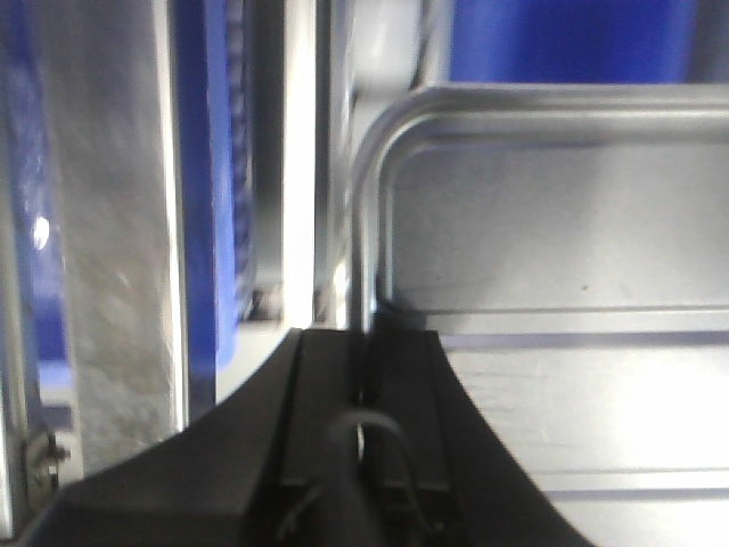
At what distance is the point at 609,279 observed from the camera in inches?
4.73

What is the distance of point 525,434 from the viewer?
5.05 inches

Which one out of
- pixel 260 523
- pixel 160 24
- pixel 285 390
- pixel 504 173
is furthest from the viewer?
pixel 160 24

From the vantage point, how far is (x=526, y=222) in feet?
0.378

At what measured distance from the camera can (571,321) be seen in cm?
12.3

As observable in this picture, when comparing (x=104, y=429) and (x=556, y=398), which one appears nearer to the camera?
(x=556, y=398)

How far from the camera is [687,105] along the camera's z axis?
0.108 metres

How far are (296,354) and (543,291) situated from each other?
0.180ft

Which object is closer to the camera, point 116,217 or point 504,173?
point 504,173

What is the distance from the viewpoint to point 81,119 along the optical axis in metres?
0.162

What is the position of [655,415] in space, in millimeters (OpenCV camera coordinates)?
(70, 38, 129)

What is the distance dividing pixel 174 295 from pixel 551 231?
0.371 feet

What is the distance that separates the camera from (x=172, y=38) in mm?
165

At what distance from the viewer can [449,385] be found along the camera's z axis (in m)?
0.093

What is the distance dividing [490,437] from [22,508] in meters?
0.207

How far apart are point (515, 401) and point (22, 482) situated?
0.189 meters

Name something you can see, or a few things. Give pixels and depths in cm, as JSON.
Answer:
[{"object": "steel rail", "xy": [114, 229], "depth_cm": 16.8}]

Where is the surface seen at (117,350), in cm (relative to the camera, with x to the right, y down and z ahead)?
(-7.2, 3.2, 17.5)
